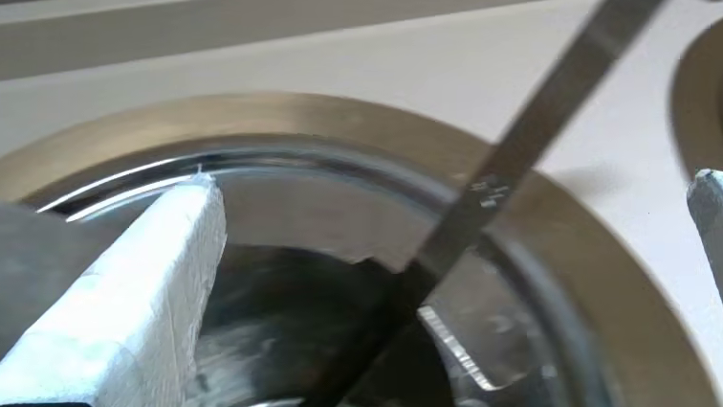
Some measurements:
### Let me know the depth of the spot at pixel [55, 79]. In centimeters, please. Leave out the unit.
30.6

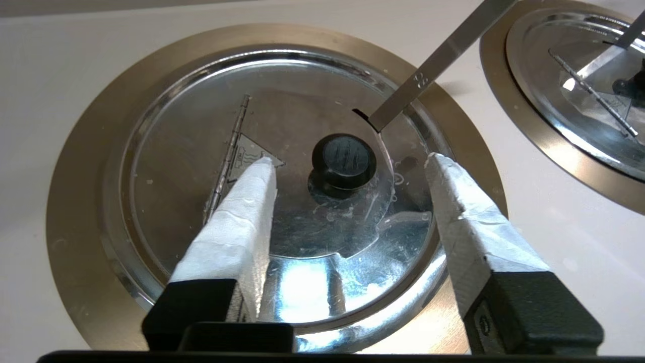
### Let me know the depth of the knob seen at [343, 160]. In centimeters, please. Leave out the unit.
21.6

